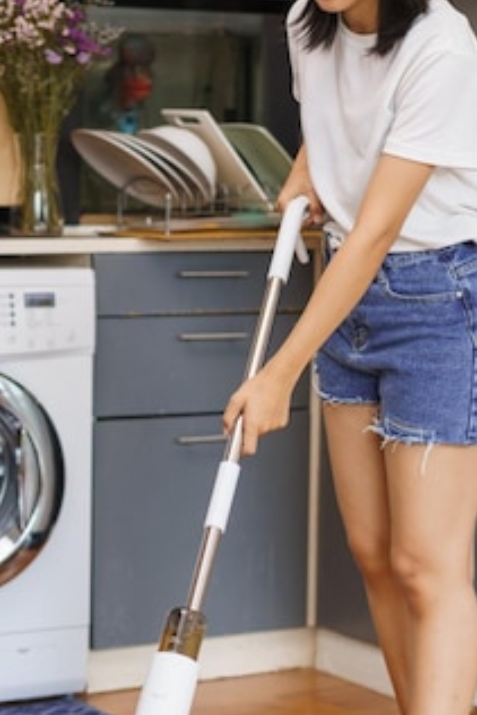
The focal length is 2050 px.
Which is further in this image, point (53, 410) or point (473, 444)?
point (53, 410)

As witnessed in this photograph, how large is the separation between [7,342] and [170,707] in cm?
146

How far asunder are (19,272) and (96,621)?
0.67 metres

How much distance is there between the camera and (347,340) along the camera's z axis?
295cm

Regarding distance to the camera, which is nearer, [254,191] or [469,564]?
[469,564]

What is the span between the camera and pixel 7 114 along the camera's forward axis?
3.75 meters

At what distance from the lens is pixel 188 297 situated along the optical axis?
3.83m

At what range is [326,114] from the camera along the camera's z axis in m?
2.88

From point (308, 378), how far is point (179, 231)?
44cm

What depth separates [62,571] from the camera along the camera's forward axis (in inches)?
147

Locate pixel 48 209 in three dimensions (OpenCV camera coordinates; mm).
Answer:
(-346, -269, 3742)

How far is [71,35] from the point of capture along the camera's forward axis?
366cm

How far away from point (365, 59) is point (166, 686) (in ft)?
3.18

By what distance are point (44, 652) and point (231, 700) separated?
0.39 m

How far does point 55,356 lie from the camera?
3.68 metres

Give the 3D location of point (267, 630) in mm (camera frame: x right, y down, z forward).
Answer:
(58, 537, 4036)

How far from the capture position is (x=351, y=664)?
13.3 feet

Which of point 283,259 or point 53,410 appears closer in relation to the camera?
point 283,259

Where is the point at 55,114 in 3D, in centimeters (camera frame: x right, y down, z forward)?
(-33, -44, 371)

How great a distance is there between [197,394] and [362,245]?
1.23m

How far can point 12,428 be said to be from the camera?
366cm
